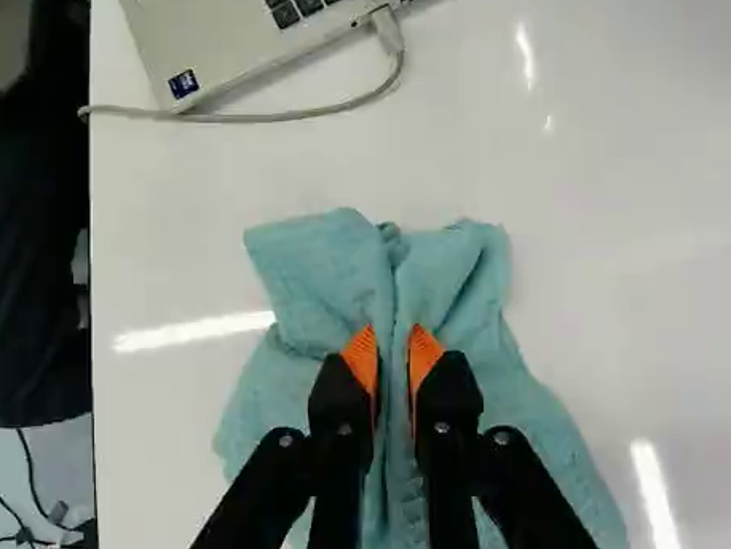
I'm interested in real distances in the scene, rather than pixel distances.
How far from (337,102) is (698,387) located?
0.272 m

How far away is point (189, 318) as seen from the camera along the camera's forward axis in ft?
0.790

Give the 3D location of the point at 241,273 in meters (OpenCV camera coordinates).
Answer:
(-0.076, 0.000, 0.241)

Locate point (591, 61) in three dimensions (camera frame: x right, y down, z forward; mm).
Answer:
(147, -139, 239)

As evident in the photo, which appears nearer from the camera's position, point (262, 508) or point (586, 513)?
point (262, 508)

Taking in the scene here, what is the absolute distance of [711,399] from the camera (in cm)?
19.0

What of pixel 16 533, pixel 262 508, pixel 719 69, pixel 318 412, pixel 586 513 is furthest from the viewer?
pixel 16 533

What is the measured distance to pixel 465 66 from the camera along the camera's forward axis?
0.250m

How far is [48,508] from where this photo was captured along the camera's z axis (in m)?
1.046

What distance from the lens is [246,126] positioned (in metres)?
0.263

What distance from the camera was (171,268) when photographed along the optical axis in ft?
0.817

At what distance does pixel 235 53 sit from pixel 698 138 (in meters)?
0.302

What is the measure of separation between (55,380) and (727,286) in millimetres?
678

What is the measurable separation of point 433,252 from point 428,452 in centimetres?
10.1

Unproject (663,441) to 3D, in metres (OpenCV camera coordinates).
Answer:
(0.157, 0.088, 0.190)

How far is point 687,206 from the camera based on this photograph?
8.34 inches

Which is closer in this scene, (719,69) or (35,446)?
(719,69)

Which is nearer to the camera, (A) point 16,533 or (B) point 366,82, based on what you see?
(B) point 366,82

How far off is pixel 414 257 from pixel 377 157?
0.288ft

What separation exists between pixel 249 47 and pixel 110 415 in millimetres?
252

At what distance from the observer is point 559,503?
99 millimetres

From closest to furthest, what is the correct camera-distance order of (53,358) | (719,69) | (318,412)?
1. (318,412)
2. (719,69)
3. (53,358)

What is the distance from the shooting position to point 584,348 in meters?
0.204
